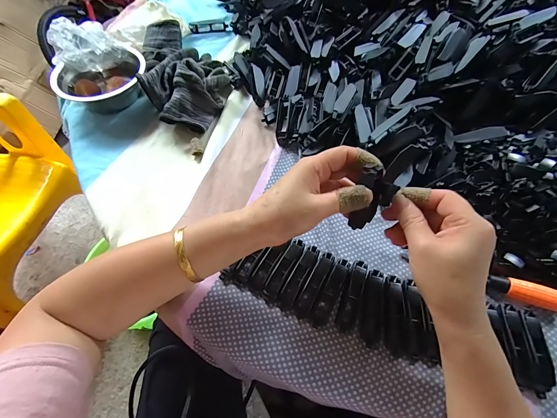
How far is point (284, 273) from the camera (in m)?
0.321
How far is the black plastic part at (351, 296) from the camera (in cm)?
31.5
